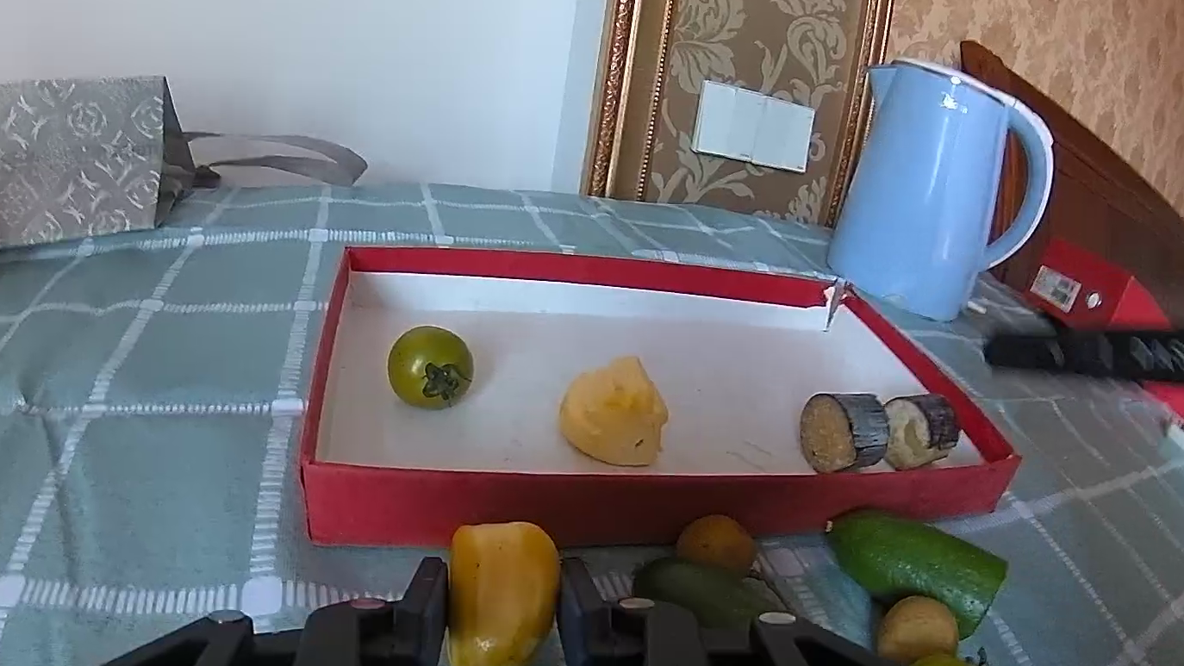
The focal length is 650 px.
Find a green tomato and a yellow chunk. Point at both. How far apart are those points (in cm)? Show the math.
Green tomato: at (430, 367), depth ~ 24.6 cm
Yellow chunk: at (613, 414), depth ~ 23.9 cm
Gap in the image plane ~ 7.2 cm
Depth gap = 24.6 - 23.9 = 0.7 cm
Distance = sqrt(gap in the image plane**2 + depth gap**2) = sqrt(7.2**2 + 0.7**2) = 7.2 cm
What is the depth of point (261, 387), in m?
0.271
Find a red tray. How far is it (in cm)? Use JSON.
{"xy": [648, 505], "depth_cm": 20.0}
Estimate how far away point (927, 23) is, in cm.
68.9
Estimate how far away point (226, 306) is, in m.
0.333
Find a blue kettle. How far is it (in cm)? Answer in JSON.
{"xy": [932, 190], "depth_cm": 45.5}
